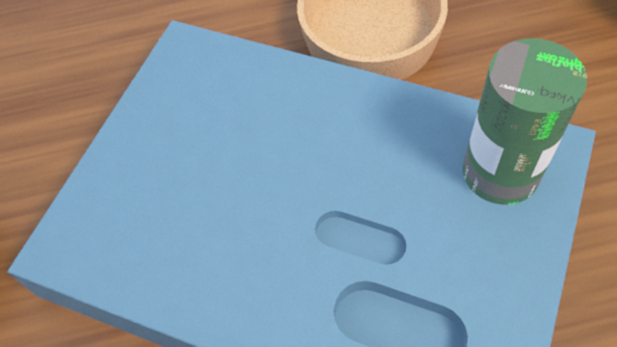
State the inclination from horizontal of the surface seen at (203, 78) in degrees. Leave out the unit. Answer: 0
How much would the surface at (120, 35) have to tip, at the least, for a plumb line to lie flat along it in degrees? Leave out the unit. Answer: 90
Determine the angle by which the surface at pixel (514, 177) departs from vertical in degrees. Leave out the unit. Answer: 0
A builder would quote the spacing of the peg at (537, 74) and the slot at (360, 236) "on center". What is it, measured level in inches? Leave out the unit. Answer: 3
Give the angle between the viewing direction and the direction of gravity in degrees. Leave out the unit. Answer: 31
